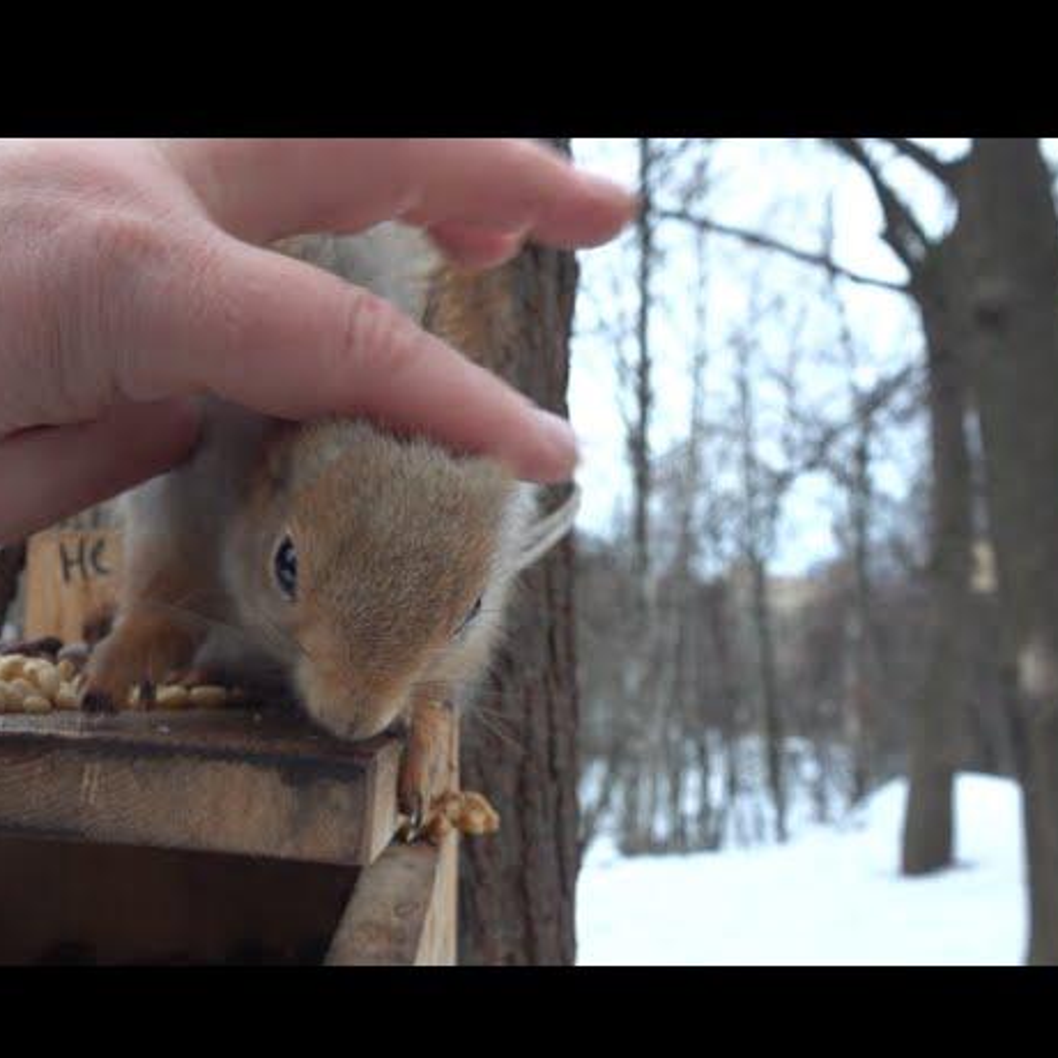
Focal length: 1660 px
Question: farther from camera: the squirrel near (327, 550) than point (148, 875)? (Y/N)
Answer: N

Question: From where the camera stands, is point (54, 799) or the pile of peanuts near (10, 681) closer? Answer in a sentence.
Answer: Point (54, 799) sits closer.

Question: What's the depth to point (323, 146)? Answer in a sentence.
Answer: That's 16.1 inches.

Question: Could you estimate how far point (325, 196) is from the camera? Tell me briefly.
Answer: About 16.3 inches from the camera.

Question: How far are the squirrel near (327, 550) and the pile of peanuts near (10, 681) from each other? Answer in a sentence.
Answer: It's about 3.8 inches.

